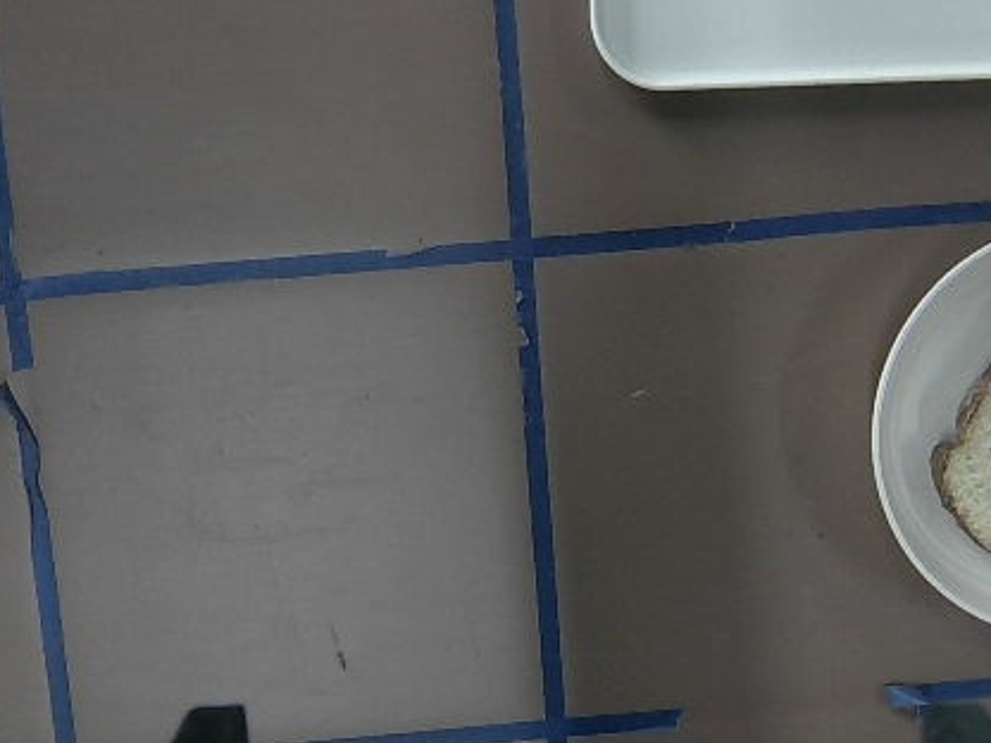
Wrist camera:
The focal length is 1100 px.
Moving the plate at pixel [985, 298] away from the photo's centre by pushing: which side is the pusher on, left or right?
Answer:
left
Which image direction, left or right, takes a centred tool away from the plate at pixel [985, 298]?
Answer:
left
